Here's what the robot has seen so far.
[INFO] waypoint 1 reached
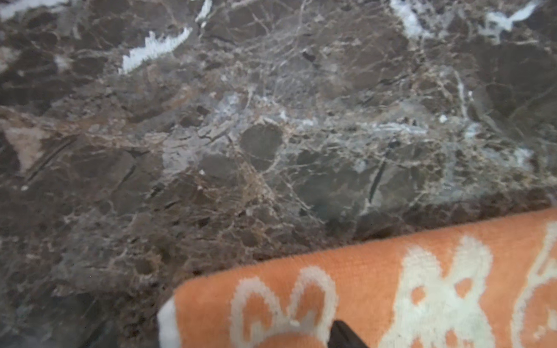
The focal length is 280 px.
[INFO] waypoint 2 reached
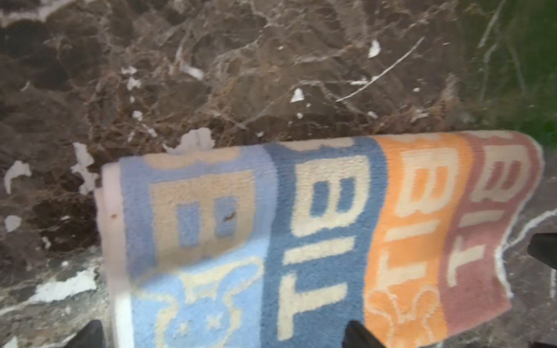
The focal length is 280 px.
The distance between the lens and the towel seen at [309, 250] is 0.14 m.
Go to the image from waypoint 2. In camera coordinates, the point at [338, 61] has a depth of 0.16 m.
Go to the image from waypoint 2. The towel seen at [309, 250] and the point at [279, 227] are 0.02 m apart.
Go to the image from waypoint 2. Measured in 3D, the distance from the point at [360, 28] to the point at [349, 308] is 0.14 m.
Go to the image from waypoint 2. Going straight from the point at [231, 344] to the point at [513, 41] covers 0.25 m.
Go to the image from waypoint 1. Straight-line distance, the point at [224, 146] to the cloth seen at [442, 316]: 0.10 m.
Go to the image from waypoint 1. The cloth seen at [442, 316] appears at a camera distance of 0.12 m.
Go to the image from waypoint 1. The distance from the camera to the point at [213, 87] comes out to 0.11 m.
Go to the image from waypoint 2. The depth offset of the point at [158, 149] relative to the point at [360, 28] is -0.04 m.
